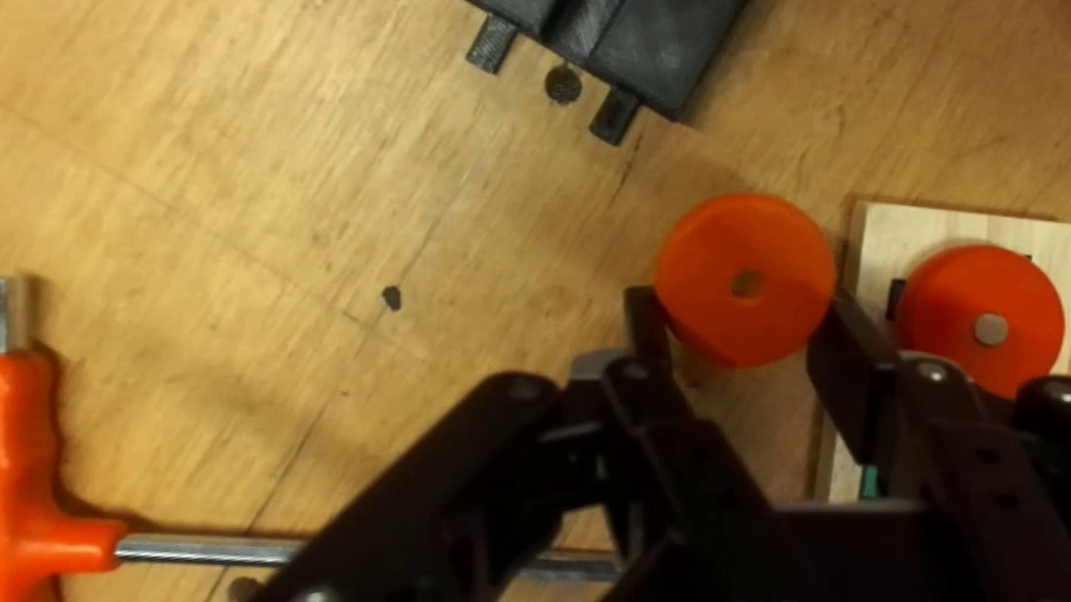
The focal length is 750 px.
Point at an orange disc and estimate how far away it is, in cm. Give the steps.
Pixel: (744, 263)
Opposite edges: (667, 311), (828, 246)
Size in the image = sqrt((828 - 667)**2 + (311 - 246)**2) = 174 px
Physical size ~ 3.7 cm
Depth = focal length * physical size / size in the image = 750 * 3.7 / 174 = 15.9 cm
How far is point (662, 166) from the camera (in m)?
0.188
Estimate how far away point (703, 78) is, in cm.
18.6
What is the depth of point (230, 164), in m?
0.190
